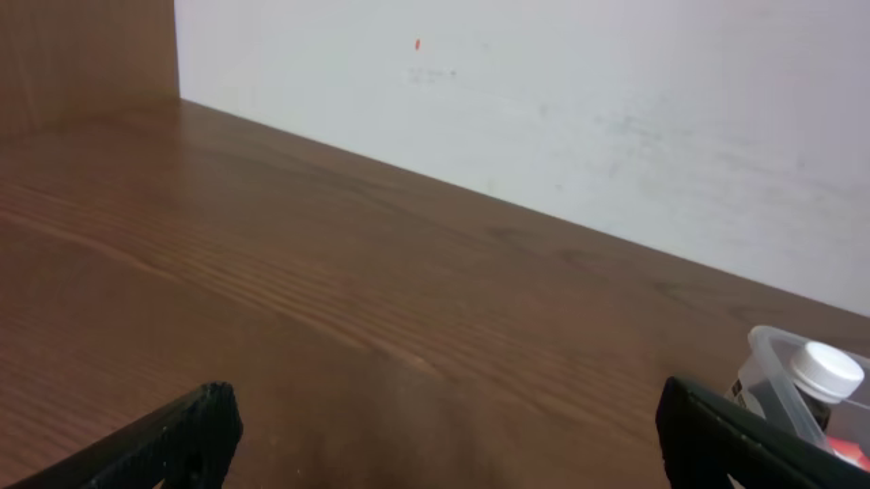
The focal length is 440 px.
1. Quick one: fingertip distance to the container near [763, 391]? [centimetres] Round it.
27 centimetres
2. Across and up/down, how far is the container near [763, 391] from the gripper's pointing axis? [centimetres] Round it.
right by 20 centimetres / down by 13 centimetres
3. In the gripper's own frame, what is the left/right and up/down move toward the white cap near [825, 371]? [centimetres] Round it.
right by 22 centimetres / down by 10 centimetres
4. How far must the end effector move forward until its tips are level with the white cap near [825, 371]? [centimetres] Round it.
12 centimetres
